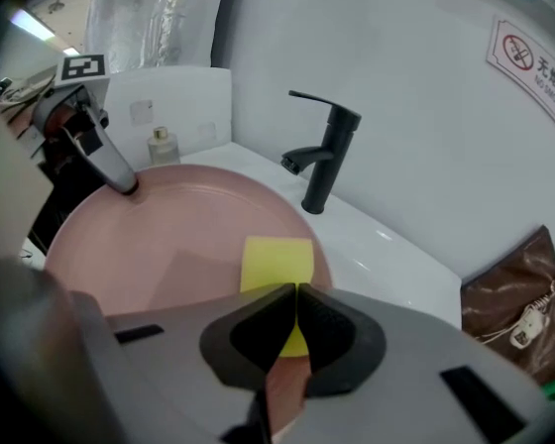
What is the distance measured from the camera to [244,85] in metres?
0.341

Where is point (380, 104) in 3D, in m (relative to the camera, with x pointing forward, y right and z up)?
(0.177, 0.172, 0.203)

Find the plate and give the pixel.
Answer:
(164, 240)

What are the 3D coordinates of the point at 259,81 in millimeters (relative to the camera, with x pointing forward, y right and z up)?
(306, -60, 371)

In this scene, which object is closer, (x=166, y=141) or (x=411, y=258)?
(x=411, y=258)

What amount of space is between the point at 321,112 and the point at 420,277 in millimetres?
374

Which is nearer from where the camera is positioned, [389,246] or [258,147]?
[389,246]

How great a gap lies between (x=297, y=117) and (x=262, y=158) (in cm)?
14.0

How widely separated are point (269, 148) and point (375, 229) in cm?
34.1

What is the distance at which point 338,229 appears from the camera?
251 millimetres

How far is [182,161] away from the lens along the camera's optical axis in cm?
35.9

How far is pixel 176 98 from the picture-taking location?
0.281 metres

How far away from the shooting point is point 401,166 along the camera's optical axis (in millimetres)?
202

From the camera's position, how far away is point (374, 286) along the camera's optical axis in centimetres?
19.1

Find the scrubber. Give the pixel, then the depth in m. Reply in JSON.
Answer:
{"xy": [277, 263], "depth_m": 0.128}

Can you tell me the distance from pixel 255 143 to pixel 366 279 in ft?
1.462

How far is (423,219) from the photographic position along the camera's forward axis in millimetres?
208

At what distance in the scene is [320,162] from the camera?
205 mm
